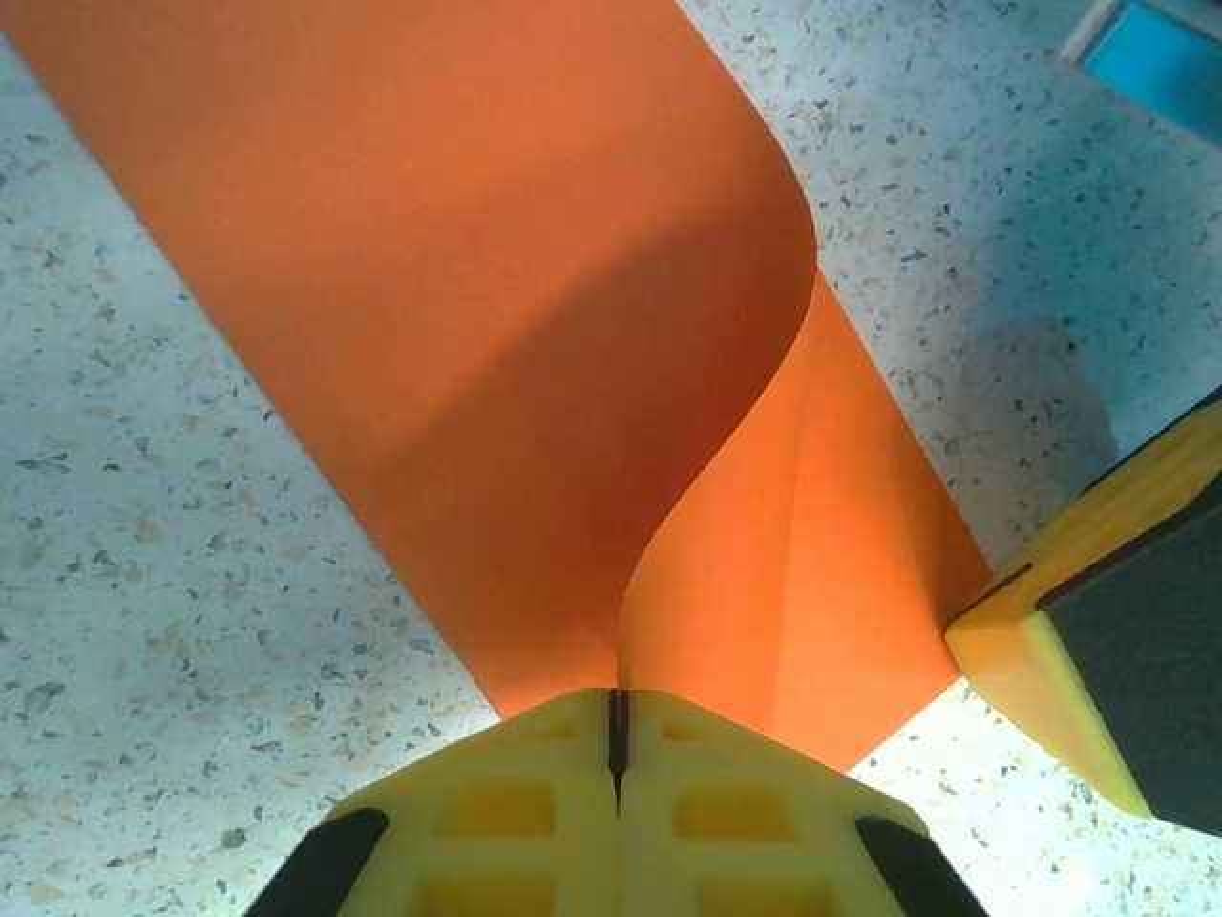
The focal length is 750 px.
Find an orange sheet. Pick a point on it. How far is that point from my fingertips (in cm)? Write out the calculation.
Where the fingertips would meet: pixel (620, 730), depth ≈ 9.3 cm
Orange sheet: pixel (499, 239), depth ≈ 12.7 cm
Forward = object depth - fingertip depth = 12.7 - 9.3 = 3.4 cm
Right of the fingertips ≈ -2.0 cm
Down from the fingertips ≈ -7.1 cm
Straight-line distance = √(forward² + right² + down²) = √(3.4² + (-2.0)² + (-7.1)²) = 8.1 cm
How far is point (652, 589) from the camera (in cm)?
12.7
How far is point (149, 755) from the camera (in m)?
0.117
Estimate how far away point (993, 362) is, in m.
0.149
